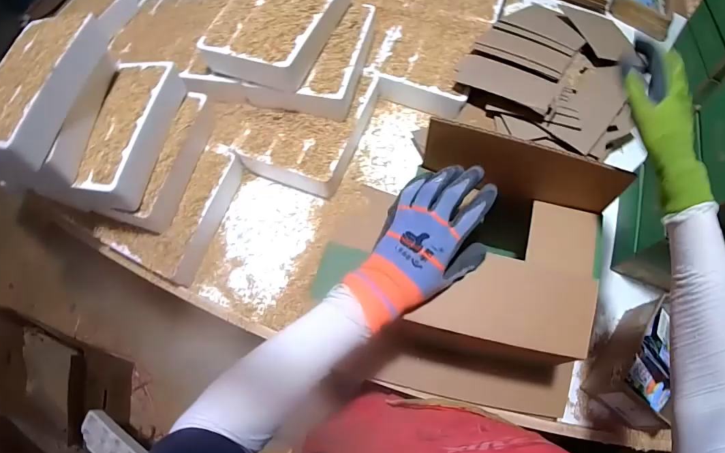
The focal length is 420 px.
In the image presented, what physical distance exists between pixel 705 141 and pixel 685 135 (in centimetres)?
22.9

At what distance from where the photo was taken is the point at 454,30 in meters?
0.772

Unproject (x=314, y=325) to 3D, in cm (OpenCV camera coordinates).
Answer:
(-4.6, 9.4, 38.6)

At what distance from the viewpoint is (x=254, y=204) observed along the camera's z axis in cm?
73.5

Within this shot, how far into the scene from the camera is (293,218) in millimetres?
722

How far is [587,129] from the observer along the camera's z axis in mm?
653

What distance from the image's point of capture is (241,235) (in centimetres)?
71.3

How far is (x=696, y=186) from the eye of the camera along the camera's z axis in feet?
0.934

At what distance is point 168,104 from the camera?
1.970ft

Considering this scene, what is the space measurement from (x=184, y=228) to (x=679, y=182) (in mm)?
671

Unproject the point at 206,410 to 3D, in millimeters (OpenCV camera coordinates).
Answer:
(-135, 160, 319)

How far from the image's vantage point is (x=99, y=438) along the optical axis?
938 mm

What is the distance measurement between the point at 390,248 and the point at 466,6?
0.657 m

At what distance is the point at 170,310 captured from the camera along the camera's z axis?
1.759m

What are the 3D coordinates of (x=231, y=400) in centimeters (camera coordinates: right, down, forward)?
(-11.6, 15.3, 33.2)
